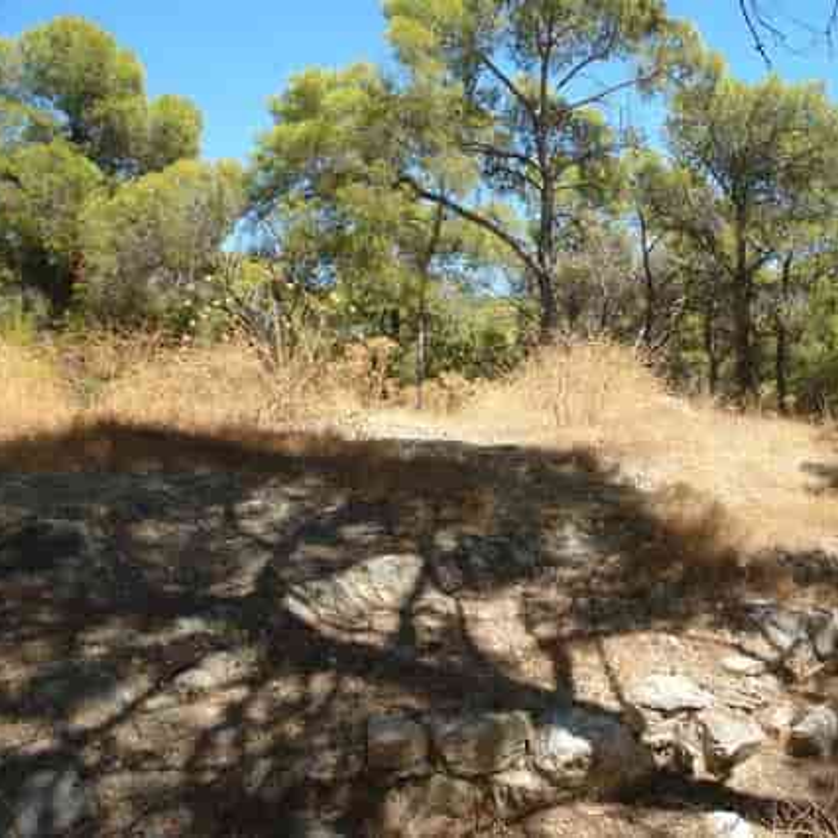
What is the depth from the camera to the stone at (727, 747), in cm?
265.0
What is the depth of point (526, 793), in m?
2.236
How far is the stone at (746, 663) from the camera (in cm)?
313.3
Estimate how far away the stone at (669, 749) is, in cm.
262.7
